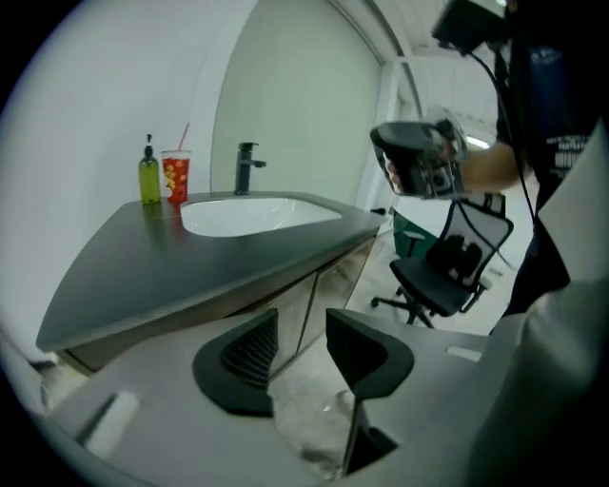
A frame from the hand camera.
<question>Please report the distance between the lens and the cabinet door at (336, 277). In m, please. Round it. Number only.</question>
<answer>0.38</answer>
<question>Could you estimate how far pixel (388, 231) is from the camera, in m? Round it. Number only.</question>
<answer>2.85</answer>
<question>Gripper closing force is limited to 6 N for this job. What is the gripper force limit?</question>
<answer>6 N</answer>
<question>What is the distance between the camera and pixel (423, 290), in m? Round it. Number only.</question>
<answer>0.64</answer>
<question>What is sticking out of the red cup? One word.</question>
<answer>Straw</answer>
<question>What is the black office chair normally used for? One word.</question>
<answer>Sitting</answer>
<question>Which one is more distant from the lens: pixel (239, 198) or pixel (308, 176)?</question>
<answer>pixel (308, 176)</answer>
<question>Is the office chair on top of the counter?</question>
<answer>No, the chair is on the floor.</answer>
